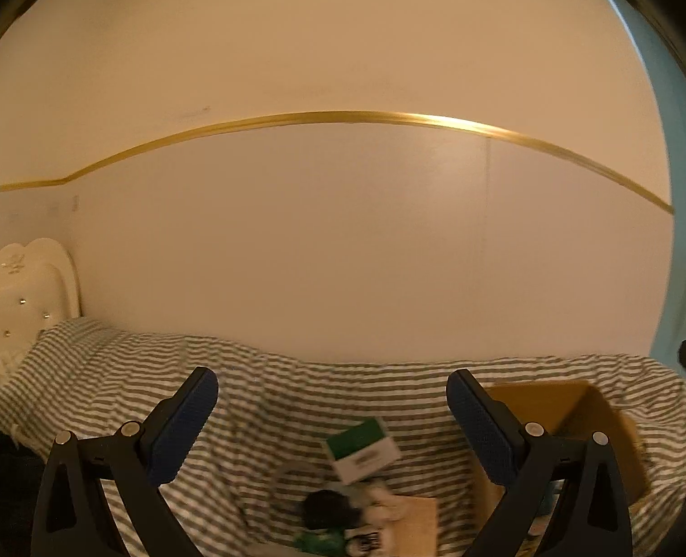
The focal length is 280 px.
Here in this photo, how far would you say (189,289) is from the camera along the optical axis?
1.700 ft

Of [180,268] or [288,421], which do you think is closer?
[288,421]

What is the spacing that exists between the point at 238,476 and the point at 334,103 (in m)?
0.60

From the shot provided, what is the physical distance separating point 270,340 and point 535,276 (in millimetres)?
525

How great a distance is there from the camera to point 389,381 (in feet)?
1.42

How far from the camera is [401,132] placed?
0.41m

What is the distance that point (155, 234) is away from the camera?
19.63 inches

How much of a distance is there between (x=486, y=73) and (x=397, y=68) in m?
0.17

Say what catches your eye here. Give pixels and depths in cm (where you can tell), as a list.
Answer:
- tan booklet (416, 527)
- green-and-white striped cover (116, 365): 40.4 cm
- green-and-white carton (363, 452): 30.5 cm

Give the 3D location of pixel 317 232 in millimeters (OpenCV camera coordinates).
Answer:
(-42, -78, 463)

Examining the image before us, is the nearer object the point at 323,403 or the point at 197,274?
the point at 323,403

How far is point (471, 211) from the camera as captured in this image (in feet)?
1.39

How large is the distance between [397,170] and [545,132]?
314 mm

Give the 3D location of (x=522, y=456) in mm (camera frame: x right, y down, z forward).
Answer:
(50, 48, 53)

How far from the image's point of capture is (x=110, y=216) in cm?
50.2

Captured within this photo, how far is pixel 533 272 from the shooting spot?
429 mm

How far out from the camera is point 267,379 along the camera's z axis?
1.405 feet
